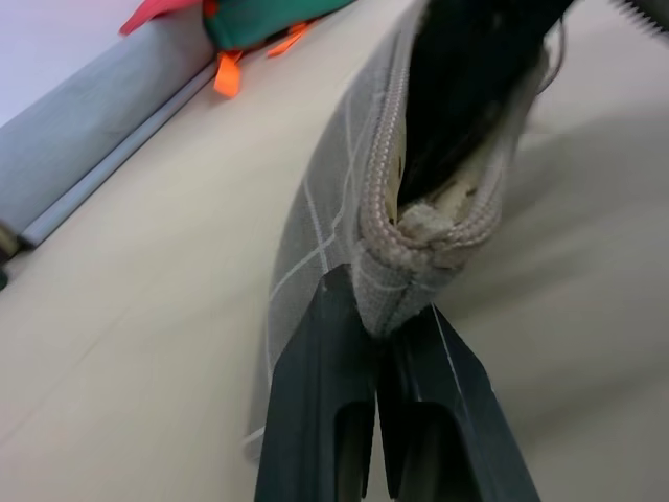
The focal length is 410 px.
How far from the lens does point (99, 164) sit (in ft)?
2.196

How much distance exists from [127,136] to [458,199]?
0.778 meters

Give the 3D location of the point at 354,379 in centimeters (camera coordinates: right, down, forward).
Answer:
(0.3, 1.9, 6.0)

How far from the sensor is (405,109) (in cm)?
8.6

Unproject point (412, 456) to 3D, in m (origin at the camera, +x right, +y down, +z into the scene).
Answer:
(0.012, 0.032, 0.064)

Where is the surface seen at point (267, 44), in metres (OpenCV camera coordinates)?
(-0.130, -0.406, 0.795)

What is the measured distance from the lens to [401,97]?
82 mm

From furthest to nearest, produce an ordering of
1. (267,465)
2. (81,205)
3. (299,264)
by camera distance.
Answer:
(81,205) > (299,264) > (267,465)

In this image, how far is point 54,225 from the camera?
588 mm

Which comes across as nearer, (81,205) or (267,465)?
(267,465)

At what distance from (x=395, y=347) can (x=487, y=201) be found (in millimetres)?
28

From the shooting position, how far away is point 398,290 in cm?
6.2

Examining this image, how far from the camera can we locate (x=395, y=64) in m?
0.091

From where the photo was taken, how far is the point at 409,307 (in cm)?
6.5

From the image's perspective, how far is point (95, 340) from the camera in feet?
0.938

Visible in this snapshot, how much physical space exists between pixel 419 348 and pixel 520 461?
2.1 cm

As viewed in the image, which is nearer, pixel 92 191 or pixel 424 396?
pixel 424 396

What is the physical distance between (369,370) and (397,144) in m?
0.040

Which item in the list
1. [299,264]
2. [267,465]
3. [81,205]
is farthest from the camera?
[81,205]

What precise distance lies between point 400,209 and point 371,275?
0.58 inches

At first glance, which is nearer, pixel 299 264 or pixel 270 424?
pixel 270 424

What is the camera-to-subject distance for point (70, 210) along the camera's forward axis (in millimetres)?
610

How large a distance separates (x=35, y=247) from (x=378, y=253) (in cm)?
67.7
